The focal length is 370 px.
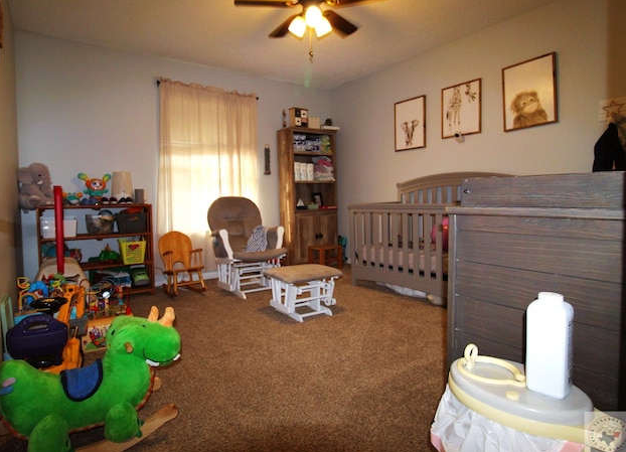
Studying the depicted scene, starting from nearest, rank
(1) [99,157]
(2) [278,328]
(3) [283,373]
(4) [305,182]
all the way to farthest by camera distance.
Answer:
(3) [283,373]
(2) [278,328]
(1) [99,157]
(4) [305,182]

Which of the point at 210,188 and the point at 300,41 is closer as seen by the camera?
the point at 300,41

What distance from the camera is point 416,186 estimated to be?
4.22 metres

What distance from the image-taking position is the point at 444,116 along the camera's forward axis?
394cm

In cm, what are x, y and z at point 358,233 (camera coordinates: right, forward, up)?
(46, 373, -7)

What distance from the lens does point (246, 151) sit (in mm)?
4636

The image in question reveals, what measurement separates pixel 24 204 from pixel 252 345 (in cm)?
239

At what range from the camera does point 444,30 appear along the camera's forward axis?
350 centimetres

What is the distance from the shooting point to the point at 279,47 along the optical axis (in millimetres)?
3832

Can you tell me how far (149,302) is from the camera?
336 cm

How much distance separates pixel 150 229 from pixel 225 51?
2.02m

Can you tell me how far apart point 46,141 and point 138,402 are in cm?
324

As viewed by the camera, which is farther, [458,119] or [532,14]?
[458,119]

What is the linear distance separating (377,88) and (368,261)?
2371 mm

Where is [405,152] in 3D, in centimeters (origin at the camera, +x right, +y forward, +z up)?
(110, 439, 88)

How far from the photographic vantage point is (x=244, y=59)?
4.15m

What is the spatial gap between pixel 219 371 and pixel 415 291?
1983 mm

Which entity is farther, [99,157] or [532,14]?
[99,157]

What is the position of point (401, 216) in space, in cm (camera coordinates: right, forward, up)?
(81, 338, 8)

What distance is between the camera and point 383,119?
4630mm

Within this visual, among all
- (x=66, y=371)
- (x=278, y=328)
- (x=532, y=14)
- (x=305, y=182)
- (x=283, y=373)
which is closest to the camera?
(x=66, y=371)

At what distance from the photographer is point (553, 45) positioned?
308 cm

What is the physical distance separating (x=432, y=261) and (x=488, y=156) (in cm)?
131
